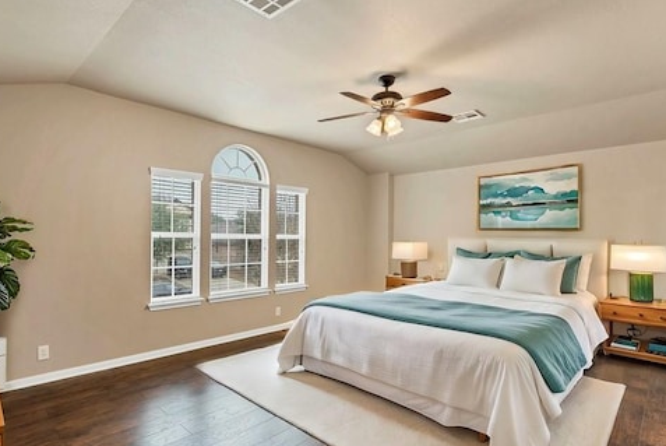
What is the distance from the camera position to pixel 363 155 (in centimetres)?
624

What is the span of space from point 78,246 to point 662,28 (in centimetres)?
485

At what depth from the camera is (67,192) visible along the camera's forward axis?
3525 millimetres

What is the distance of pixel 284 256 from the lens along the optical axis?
5550 millimetres

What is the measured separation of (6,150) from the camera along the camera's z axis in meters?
3.20

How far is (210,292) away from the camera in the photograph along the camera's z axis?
460cm

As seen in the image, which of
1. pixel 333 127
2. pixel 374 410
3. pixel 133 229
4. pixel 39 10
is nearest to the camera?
pixel 39 10

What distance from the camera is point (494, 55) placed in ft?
9.82

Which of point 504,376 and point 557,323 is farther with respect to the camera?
point 557,323

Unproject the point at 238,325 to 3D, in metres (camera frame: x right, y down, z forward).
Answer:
(-1.21, 1.29, 4.85)

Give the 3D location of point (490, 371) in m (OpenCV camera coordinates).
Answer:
(0.98, 0.93, 2.47)

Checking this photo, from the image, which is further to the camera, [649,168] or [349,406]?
[649,168]

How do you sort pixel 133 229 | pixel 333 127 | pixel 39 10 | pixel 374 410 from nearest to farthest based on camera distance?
pixel 39 10
pixel 374 410
pixel 133 229
pixel 333 127

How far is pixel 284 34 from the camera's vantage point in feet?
8.84

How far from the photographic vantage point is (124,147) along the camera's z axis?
3.90m

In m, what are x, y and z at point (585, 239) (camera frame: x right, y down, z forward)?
(3.01, 0.21, 4.81)

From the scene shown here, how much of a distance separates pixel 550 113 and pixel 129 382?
499 cm

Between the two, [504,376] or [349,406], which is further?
[349,406]

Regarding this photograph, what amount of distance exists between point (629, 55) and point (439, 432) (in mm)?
3044

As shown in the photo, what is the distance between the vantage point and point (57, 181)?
11.4 feet

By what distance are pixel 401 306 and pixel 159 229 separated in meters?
2.72

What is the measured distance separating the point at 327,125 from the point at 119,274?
2.90m

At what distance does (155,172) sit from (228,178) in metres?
0.92
